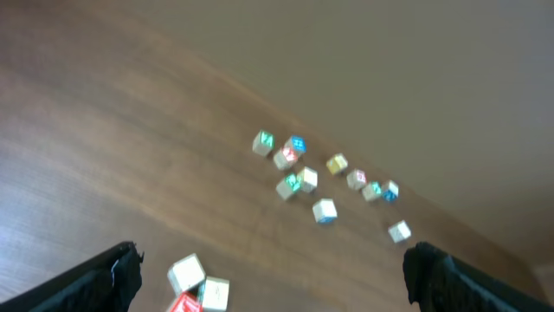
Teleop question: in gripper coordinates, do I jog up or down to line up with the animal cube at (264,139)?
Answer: down
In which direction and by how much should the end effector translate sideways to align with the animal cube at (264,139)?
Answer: left: 1.0 in
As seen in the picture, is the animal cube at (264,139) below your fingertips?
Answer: no
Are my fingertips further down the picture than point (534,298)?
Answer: no
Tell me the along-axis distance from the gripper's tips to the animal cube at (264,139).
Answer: about 16.3 in
